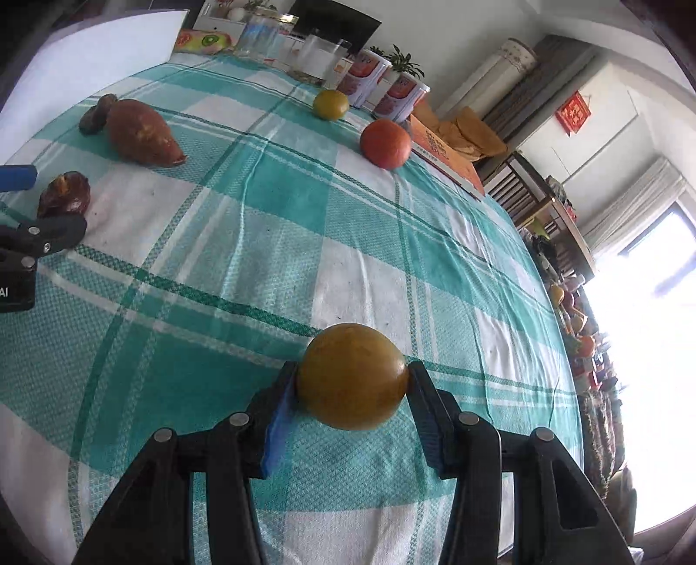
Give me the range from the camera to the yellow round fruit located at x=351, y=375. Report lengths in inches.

3.9 inches

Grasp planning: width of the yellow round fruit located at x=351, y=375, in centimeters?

4.4 centimeters

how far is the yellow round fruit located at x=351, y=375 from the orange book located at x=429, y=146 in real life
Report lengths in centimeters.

49.0 centimeters

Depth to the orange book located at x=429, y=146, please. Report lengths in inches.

17.2 inches

